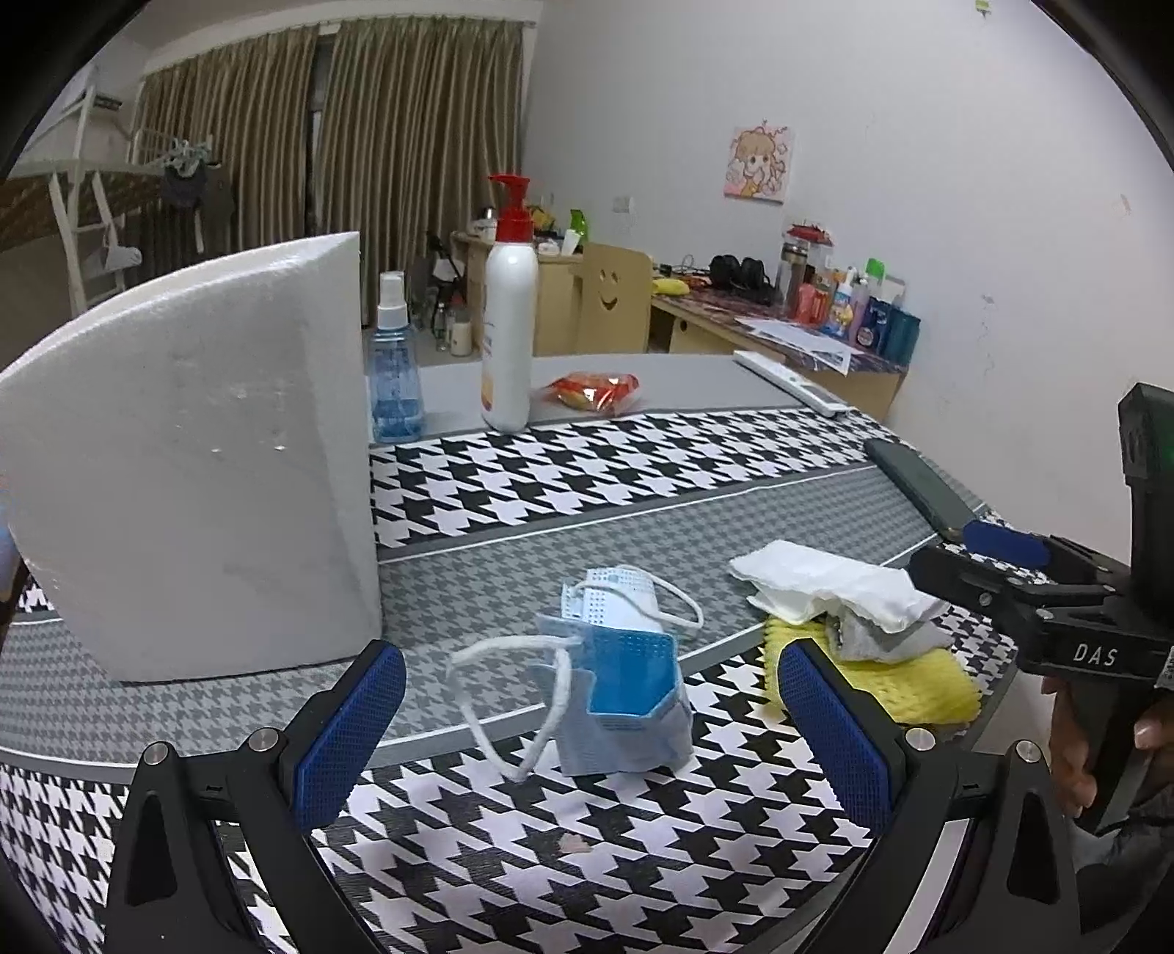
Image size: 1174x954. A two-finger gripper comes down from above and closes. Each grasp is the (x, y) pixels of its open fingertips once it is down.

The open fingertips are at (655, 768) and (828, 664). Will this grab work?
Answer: No

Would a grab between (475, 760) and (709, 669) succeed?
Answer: Yes

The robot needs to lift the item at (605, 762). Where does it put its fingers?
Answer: [[500, 612], [712, 804]]

